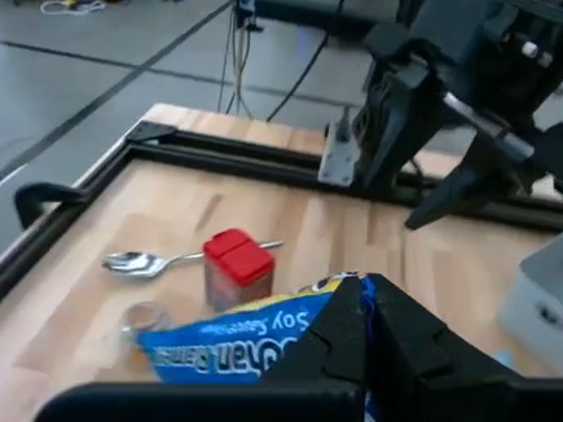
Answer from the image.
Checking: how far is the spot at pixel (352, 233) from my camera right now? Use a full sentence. From the lens, the spot at pixel (352, 233) is about 561 millimeters away.
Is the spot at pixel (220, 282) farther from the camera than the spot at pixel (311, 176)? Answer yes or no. No.
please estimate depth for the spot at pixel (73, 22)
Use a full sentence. The estimated depth of the spot at pixel (73, 22) from the camera is 3718 millimeters.
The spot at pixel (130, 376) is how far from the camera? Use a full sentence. The estimated depth of the spot at pixel (130, 376) from the camera is 387 millimeters.
